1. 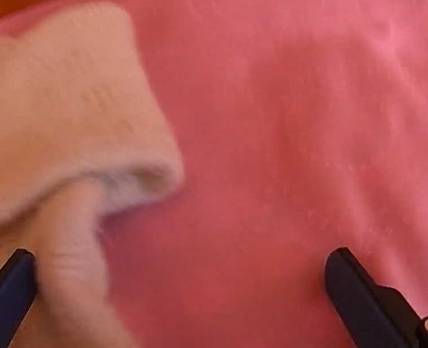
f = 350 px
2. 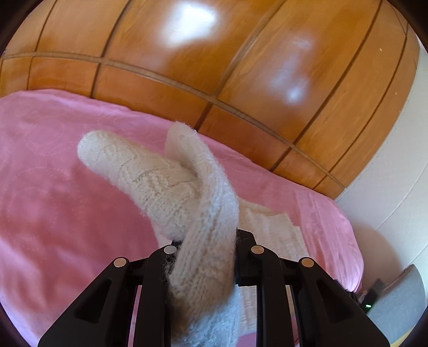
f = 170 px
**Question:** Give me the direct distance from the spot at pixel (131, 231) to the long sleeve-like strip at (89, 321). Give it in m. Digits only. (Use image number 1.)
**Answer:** 0.044

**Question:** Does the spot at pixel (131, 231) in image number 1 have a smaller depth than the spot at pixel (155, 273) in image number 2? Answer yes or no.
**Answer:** No

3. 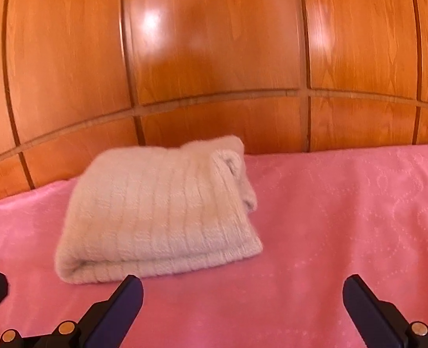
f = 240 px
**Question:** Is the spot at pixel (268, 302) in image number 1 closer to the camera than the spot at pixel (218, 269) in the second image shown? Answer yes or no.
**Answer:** No

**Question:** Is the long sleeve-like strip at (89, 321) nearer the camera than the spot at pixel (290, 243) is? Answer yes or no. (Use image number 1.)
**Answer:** Yes

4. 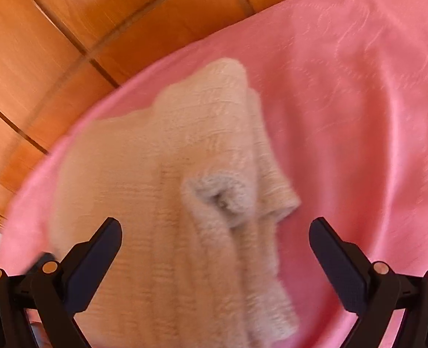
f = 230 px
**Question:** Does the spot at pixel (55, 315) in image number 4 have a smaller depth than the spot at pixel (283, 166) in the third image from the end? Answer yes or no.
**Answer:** Yes

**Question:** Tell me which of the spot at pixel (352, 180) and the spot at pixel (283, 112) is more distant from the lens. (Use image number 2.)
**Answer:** spot at pixel (352, 180)

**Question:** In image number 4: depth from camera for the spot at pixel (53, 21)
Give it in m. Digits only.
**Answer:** 0.347

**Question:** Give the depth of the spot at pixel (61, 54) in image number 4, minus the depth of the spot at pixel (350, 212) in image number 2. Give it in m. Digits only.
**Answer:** -0.465

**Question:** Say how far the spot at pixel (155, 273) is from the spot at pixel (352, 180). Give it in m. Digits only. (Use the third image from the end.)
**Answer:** 1.307

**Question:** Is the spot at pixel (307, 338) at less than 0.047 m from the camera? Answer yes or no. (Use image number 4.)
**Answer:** No

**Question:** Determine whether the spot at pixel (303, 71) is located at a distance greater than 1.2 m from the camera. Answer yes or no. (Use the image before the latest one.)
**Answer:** No

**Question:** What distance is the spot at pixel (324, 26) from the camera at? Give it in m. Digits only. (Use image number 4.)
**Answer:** 0.242

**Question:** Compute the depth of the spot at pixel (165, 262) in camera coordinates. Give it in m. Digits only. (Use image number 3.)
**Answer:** 0.208

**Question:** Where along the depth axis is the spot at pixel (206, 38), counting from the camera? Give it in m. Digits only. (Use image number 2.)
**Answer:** 0.333

